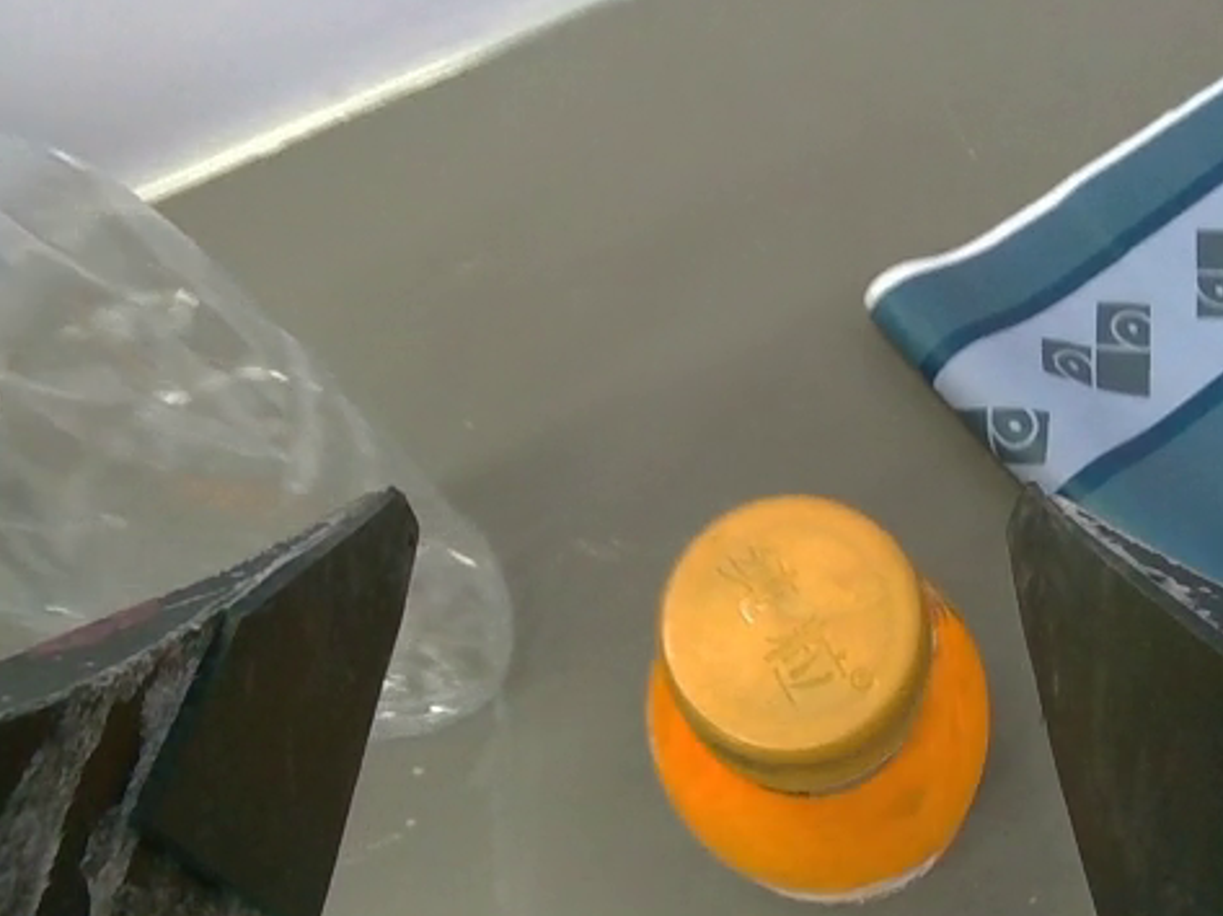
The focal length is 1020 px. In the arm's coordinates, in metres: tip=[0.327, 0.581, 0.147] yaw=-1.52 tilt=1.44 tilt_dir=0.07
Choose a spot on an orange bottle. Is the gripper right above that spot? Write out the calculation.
Orange bottle: pixel (820, 694)
Spot straight below the gripper: (715, 529)
Gap right in the picture ≈ 0.015 m
Gap up in the picture ≈ -0.025 m
Picture right, in the arm's axes = (cos(yaw), sin(yaw)) = (cos(-1.52), sin(-1.52)) = (0.051, -0.999)
Picture up, in the arm's axes = (-sin(yaw), cos(yaw)) = (0.999, 0.051)
Move = gap right × picture right + gap up × picture up = 0.015 × (0.051, -0.999) + (-0.025) × (0.999, 0.051) = (-0.024, -0.016) m
Target = tip + move = (0.327, 0.581) + (-0.024, -0.016) = (0.303, 0.565) m
Distance to move = √((-0.024)² + (-0.016)²) = 0.029 m
Lined up (within 0.02 m)? 0.029 ≥ 0.02, so no
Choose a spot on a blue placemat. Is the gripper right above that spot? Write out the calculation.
Blue placemat: pixel (1089, 329)
Spot straight below the gripper: (715, 529)
Gap right in the picture ≈ 0.092 m
Gap up in the picture ≈ 0.103 m
Picture right, in the arm's axes = (cos(yaw), sin(yaw)) = (cos(-1.52), sin(-1.52)) = (0.051, -0.999)
Picture up, in the arm's axes = (-sin(yaw), cos(yaw)) = (0.999, 0.051)
Move = gap right × picture right + gap up × picture up = 0.092 × (0.051, -0.999) + 0.103 × (0.999, 0.051) = (0.108, -0.087) m
Target = tip + move = (0.327, 0.581) + (0.108, -0.087) = (0.435, 0.494) m
Distance to move = √(0.108² + (-0.087)²) = 0.139 m
Lined up (within 0.02 m)? 0.139 ≥ 0.02, so no
